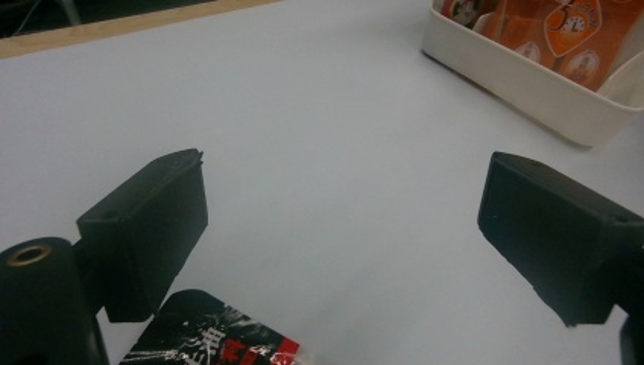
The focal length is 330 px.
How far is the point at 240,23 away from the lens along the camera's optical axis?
38.0cm

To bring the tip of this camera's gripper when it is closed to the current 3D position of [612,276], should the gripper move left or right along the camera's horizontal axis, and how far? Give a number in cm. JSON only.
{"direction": "right", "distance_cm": 5.3}

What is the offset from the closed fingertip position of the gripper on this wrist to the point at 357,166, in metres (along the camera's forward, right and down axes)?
(0.147, 0.023, -0.008)

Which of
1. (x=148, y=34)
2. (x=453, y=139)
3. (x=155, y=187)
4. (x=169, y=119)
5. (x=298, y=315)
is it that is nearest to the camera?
(x=155, y=187)

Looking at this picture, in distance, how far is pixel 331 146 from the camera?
0.871ft

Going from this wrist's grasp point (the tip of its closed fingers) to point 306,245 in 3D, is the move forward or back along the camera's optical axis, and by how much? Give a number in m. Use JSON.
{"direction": "forward", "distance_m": 0.096}

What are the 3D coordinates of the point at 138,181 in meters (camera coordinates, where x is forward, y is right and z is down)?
(0.075, -0.042, 0.000)

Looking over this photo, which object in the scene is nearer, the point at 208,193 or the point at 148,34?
the point at 208,193

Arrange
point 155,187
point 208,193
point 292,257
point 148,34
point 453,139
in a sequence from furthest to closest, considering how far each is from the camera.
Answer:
point 148,34
point 453,139
point 208,193
point 292,257
point 155,187

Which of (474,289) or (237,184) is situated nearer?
(474,289)

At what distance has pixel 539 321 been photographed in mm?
193

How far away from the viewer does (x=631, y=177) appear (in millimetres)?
295

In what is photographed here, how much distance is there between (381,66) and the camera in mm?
362

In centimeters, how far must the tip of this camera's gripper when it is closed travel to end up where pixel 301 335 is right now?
10.4

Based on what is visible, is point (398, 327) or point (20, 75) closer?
point (398, 327)

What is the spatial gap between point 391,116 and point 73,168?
249 millimetres

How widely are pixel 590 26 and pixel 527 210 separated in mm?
355

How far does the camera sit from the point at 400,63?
37.1 centimetres

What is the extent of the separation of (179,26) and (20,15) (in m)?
1.671

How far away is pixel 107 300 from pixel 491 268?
8.40 inches

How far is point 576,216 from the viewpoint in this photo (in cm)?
6.7

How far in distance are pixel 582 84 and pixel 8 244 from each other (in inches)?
19.61

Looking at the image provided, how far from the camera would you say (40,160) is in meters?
0.216

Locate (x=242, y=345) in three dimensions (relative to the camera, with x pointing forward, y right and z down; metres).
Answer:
(0.155, -0.038, 0.077)

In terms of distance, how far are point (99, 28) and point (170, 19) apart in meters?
0.073

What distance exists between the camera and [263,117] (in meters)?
0.277

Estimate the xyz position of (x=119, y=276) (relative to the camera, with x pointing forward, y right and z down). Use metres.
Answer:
(0.064, -0.040, 0.018)
